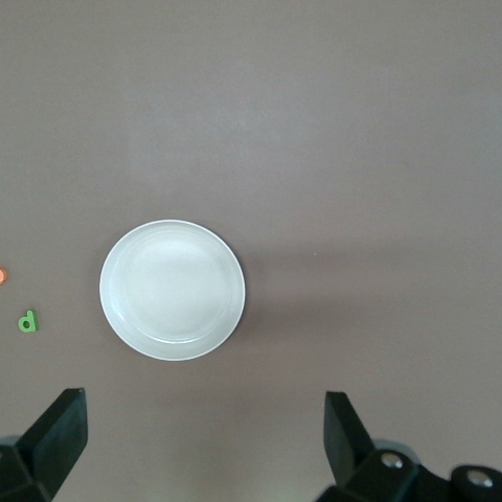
- Find a beige plate. Give the pixel, then the depth in m. Not visible? Then just say "absent".
- column 172, row 289, 0.571 metres
